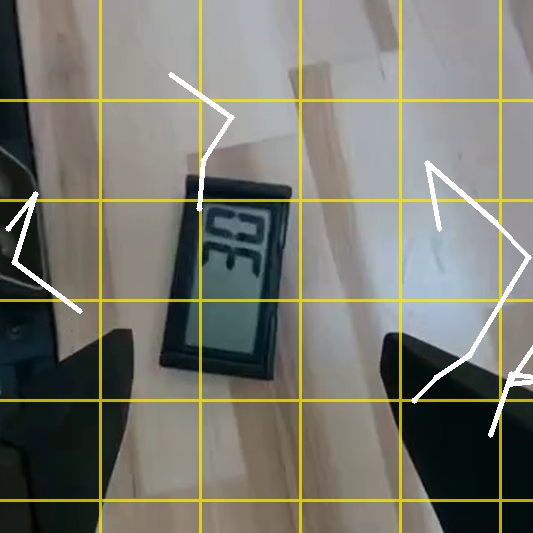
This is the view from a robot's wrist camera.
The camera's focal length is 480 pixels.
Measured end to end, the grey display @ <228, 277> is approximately 6cm.
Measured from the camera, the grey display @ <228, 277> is 16cm away.
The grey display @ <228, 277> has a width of 3cm.
